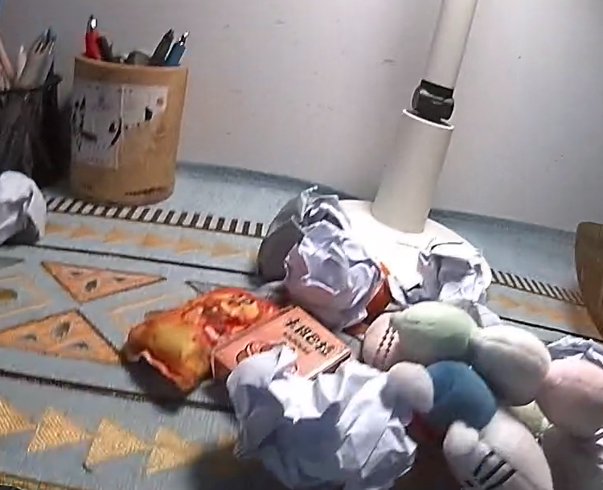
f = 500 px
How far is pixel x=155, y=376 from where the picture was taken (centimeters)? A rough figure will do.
23cm

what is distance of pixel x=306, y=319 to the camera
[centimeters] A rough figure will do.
25cm

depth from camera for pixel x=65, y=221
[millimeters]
355mm

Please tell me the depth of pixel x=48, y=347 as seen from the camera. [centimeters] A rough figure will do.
23cm

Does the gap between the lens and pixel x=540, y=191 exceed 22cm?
Yes

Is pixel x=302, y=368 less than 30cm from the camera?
Yes

